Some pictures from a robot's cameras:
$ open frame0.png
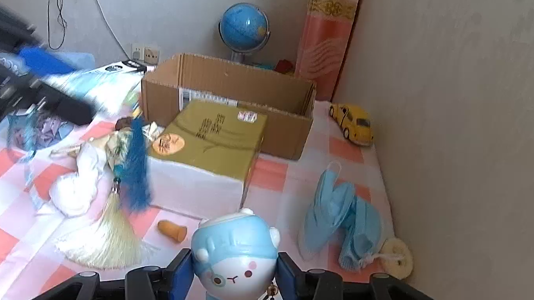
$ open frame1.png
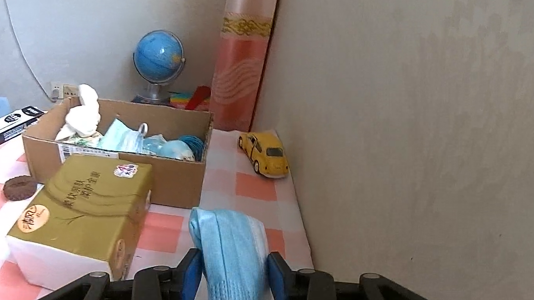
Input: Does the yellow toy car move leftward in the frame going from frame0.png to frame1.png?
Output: yes
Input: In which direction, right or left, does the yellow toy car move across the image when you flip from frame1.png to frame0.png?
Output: right
